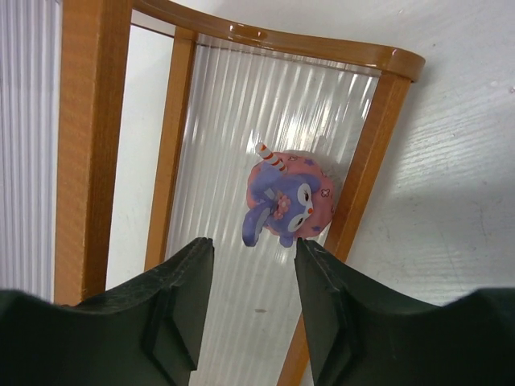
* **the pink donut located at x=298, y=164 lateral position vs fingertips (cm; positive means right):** 2.7
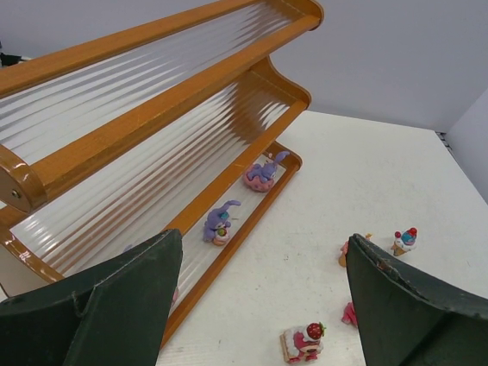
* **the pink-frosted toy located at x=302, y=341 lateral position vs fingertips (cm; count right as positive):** 4.1
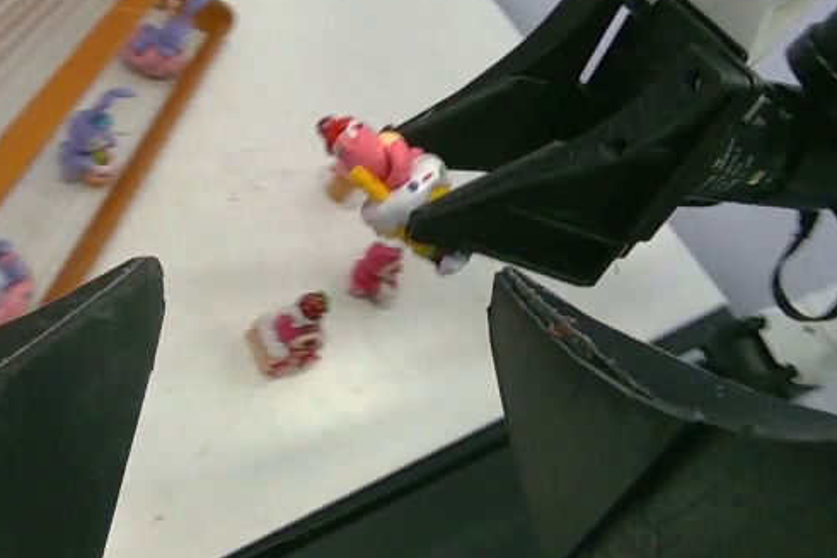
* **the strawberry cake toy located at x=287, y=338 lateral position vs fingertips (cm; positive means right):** -4.0
